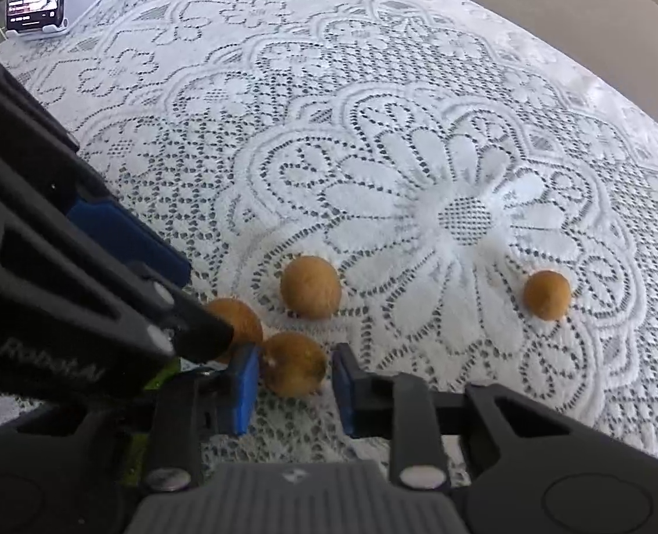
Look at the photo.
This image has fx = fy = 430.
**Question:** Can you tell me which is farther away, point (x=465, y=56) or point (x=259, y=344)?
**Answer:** point (x=465, y=56)

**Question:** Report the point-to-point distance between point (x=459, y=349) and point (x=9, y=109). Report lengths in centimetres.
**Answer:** 20 centimetres

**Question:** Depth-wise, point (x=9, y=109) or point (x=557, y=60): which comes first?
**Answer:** point (x=9, y=109)

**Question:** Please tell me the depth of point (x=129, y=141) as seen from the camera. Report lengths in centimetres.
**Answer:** 24 centimetres

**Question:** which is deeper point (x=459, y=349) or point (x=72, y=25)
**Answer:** point (x=72, y=25)

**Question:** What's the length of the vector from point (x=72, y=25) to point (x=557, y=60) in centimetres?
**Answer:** 48 centimetres

